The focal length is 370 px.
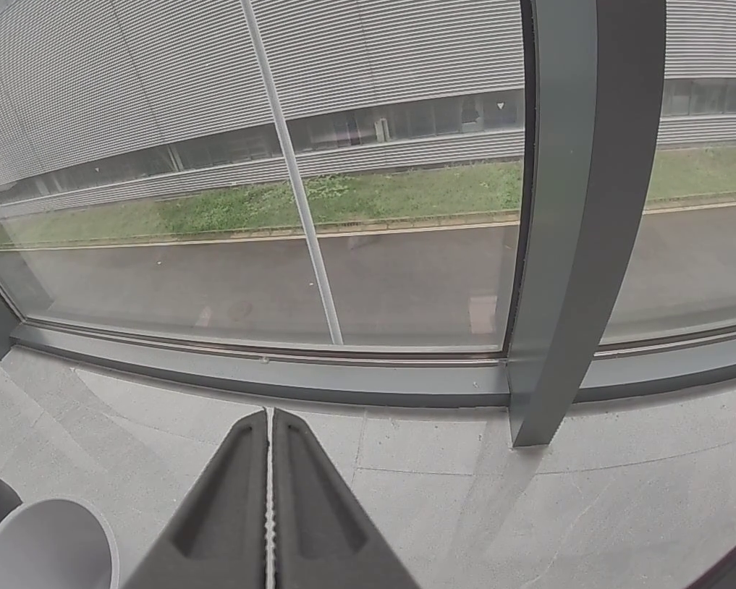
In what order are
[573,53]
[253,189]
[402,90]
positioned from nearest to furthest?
1. [573,53]
2. [402,90]
3. [253,189]

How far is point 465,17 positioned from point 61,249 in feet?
3.008

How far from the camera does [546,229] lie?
0.449m

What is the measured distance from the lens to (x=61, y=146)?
497 mm

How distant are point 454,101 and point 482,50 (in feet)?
0.230

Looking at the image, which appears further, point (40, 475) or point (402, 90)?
point (40, 475)

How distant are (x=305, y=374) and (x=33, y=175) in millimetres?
700

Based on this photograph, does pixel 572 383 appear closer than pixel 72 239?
Yes

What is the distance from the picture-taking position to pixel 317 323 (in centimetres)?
72.4

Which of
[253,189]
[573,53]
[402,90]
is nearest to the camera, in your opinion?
[573,53]

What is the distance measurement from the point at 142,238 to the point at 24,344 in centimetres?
72.1

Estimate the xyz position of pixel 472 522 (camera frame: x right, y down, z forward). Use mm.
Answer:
(174, 350, 563)

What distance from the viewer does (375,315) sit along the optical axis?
69.1 cm

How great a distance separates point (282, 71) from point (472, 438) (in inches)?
25.48

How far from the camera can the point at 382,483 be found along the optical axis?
622mm

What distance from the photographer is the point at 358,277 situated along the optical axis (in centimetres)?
63.6

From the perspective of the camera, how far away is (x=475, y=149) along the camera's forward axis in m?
0.470

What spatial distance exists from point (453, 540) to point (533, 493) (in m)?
0.143

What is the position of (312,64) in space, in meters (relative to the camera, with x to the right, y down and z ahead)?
(-0.056, -0.279, 0.405)

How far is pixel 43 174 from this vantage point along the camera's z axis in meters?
0.542

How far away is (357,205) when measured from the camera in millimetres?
542

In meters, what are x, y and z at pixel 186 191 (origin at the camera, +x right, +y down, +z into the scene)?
(-0.294, -0.163, 0.550)

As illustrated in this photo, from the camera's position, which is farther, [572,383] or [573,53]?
[572,383]
